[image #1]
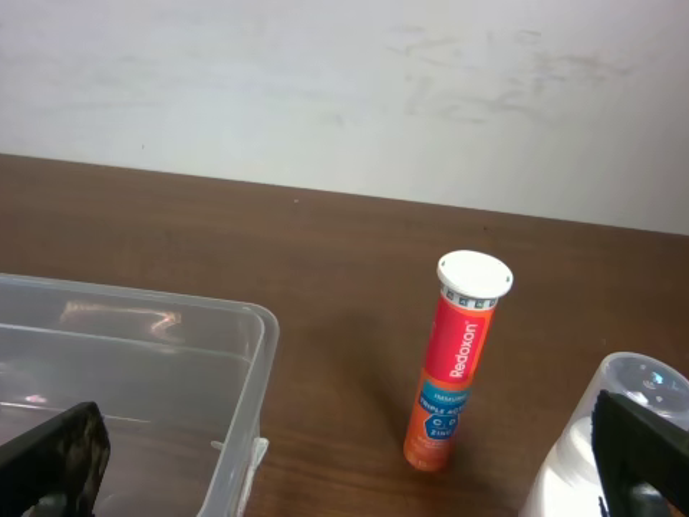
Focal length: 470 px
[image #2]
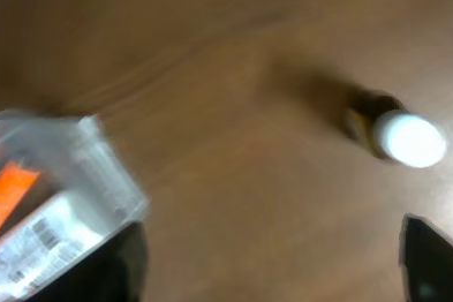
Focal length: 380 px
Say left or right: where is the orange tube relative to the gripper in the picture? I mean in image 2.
left
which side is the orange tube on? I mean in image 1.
right
